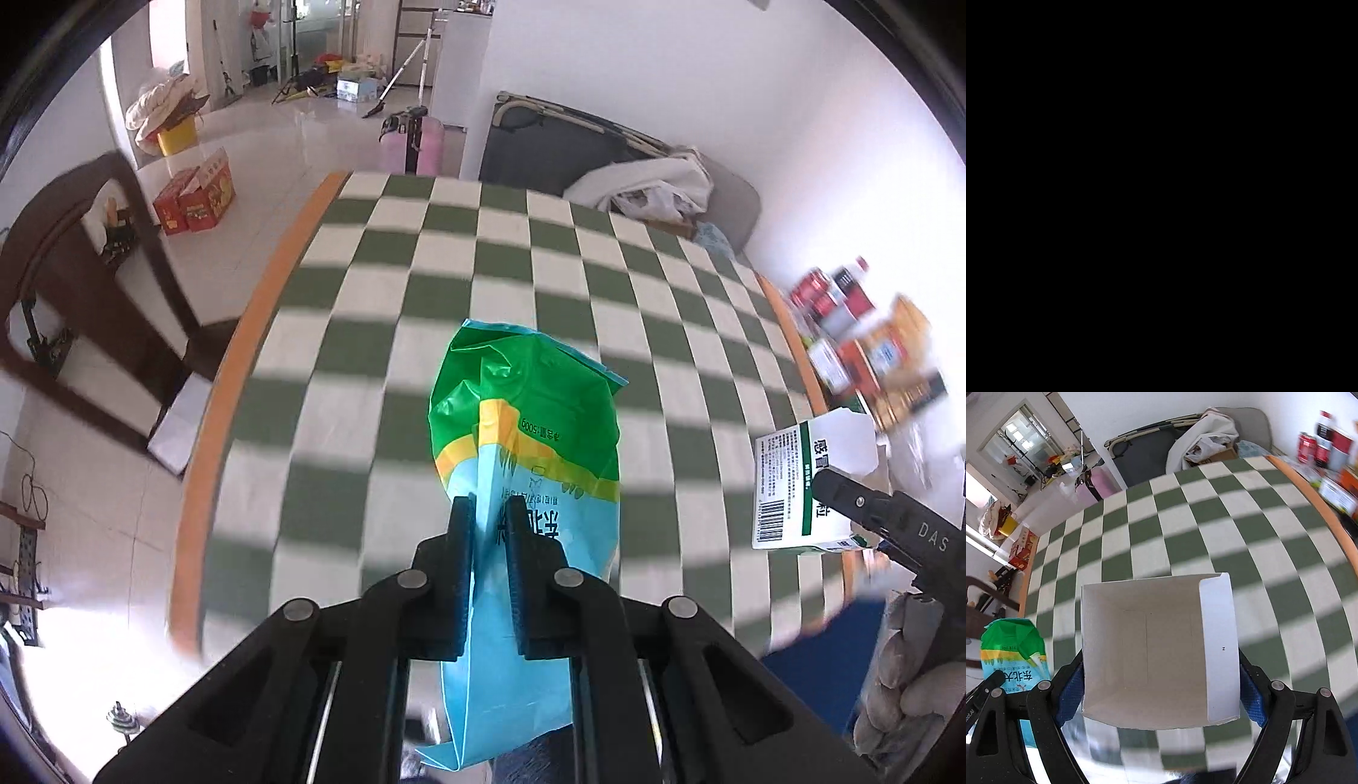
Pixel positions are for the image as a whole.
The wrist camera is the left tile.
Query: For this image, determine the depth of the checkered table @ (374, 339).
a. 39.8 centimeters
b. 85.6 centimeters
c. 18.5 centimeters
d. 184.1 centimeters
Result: a
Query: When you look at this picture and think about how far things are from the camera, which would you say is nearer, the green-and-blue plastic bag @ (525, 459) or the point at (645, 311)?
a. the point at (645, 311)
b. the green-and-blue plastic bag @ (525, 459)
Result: b
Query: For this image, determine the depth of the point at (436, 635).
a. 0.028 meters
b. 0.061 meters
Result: b
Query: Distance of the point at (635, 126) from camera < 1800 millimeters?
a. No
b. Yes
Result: b
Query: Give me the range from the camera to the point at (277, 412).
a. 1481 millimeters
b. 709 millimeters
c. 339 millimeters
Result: c
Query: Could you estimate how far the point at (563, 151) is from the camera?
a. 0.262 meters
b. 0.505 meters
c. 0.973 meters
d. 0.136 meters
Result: c
